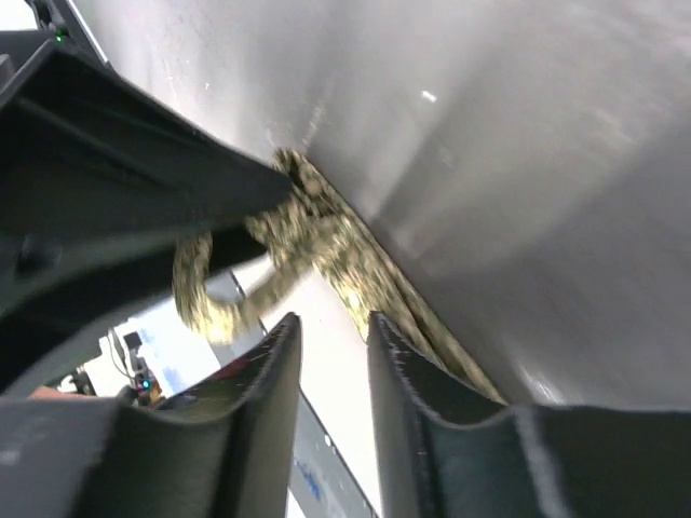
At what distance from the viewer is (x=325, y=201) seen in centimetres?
15.5

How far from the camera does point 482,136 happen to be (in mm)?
103

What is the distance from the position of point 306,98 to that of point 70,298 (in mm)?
107

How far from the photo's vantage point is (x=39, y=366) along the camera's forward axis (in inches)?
5.25

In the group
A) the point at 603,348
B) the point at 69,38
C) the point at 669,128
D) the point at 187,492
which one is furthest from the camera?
the point at 69,38

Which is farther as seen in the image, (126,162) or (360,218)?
(360,218)

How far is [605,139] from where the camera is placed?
0.083 metres

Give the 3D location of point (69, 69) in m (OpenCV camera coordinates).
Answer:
(-0.080, -0.056, 0.121)

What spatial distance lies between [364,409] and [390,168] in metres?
0.121

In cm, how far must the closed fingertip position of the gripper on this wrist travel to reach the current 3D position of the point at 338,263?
2.4

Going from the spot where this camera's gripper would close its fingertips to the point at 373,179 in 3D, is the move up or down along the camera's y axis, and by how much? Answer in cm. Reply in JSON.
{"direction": "up", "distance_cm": 4.8}

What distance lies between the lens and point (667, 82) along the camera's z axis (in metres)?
0.072

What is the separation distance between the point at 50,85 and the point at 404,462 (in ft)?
0.438

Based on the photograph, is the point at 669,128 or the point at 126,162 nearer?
the point at 669,128

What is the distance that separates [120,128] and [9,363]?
0.263 feet

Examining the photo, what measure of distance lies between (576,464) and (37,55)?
5.88 inches

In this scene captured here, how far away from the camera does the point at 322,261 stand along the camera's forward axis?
6.66 inches

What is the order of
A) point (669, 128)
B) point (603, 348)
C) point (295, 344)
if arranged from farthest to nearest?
point (295, 344) → point (603, 348) → point (669, 128)

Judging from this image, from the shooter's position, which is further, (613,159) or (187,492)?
(613,159)

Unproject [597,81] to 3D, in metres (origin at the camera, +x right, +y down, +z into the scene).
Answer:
(0.048, -0.035, 0.080)

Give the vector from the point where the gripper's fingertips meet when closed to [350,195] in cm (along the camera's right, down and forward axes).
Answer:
(0.5, -4.4, 0.4)

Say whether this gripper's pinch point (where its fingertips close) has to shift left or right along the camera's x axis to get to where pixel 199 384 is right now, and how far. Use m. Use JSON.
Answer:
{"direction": "left", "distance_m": 0.026}

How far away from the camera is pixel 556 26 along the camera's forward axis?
8.2 cm

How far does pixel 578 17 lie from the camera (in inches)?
3.12

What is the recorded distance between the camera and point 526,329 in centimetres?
11.3

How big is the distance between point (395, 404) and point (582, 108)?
0.227 feet

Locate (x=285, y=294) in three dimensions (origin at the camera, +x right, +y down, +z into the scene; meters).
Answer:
(-0.020, 0.011, 0.145)
